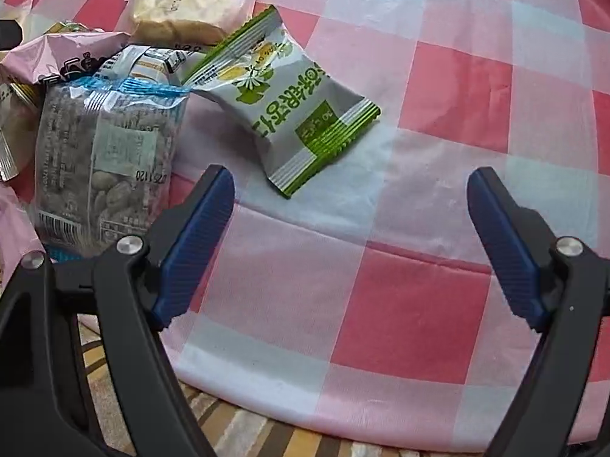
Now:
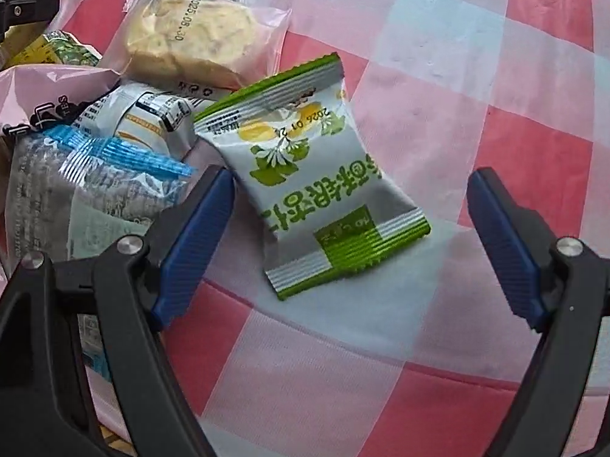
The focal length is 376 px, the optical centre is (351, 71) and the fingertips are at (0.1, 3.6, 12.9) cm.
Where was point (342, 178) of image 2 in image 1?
[303, 83]
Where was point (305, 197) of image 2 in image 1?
[280, 103]
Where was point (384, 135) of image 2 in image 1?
[334, 66]
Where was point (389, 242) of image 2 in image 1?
[352, 127]
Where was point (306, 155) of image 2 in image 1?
[272, 74]
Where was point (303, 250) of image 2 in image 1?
[292, 151]
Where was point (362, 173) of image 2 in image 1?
[315, 76]
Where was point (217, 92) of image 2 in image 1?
[205, 48]
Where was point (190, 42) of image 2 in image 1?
[183, 11]
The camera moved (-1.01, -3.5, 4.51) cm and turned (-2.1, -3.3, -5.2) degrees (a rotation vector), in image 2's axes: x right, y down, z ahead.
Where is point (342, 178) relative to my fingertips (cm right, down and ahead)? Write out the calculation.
In image 1: (303, 83)
Lens distortion: small
With the camera's turn undone = (303, 83) rotated by (2.1, 3.3, 5.2) degrees = (325, 66)
Parallax in y = 66 - 178 = -112 px
Pixels from centre = 66 - 71 = -5 px
Depth = (focal length × move down - pixels from centre × move ahead) / parallax = (376 × (-3.5) - (-5) × 4.51) / (-112) = (-1316 - (-22.55)) / (-112) = -1293.45 / (-112) = 11.5 cm
Right of the camera = (x - centre x) × depth / focal length = (342 - 351) × 11.5 / 376 = -0.3 cm
Down from the camera = (y - centre y) × depth / focal length = (178 - 71) × 11.5 / 376 = 3.3 cm
From the fingertips = (right, down, depth) - fingertips = (-0.3, 3.3, 11.5) - (0.1, 3.6, 12.9) = (-0.4, -0.3, -1.4) cm
Is that point where the fingertips would close? yes
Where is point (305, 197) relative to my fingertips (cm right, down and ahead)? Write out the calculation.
In image 1: (280, 103)
Lens distortion: small
With the camera's turn undone = (280, 103) rotated by (2.1, 3.3, 5.2) degrees = (300, 83)
Parallax in y = 83 - 197 = -114 px
Pixels from centre = 83 - 71 = 12 px
Depth = (focal length × move down - pixels from centre × move ahead) / parallax = (376 × (-3.5) - 12 × 4.51) / (-114) = (-1316 - 54.12) / (-114) = -1370.12 / (-114) = 12.0 cm
Right of the camera ≈ -1.6 cm
Down from the camera ≈ 4.2 cm
From the fingertips = (right, down, depth) - fingertips = (-1.6, 4.2, 12.0) - (0.1, 3.6, 12.9) = (-1.7, 0.6, -0.9) cm
Is that point where the fingertips would close? yes
